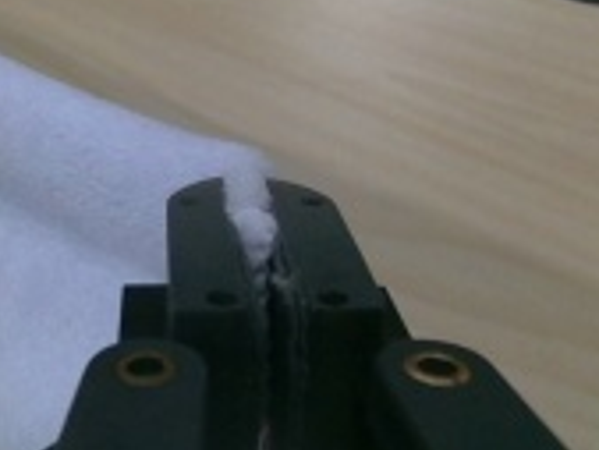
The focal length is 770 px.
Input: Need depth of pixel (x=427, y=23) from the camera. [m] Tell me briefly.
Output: The camera is separated from pixel (x=427, y=23) by 0.313 metres.
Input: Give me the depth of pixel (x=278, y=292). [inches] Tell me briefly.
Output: Pixel (x=278, y=292) appears at a camera distance of 3.4 inches.
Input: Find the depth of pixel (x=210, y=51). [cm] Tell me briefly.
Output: The distance from the camera to pixel (x=210, y=51) is 32.2 centimetres.
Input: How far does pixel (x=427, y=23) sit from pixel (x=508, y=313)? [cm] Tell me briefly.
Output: Between pixel (x=508, y=313) and pixel (x=427, y=23), the distance is 13.3 centimetres.
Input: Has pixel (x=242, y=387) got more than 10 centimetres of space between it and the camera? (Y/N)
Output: N.
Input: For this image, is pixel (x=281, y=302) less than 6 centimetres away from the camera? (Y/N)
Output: N.
